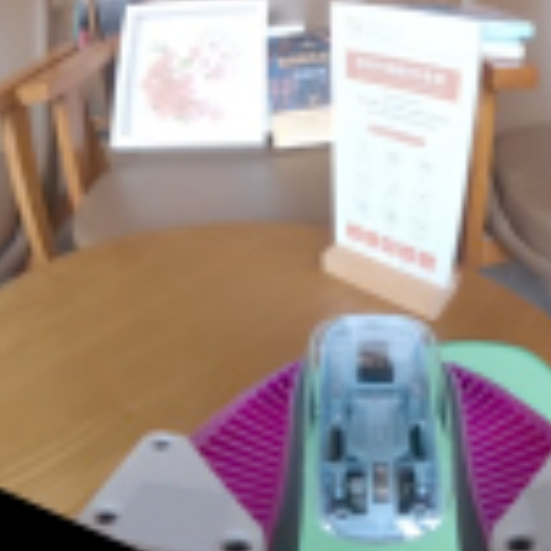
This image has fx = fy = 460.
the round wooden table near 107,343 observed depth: 34.9 cm.
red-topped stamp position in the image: Not in the image.
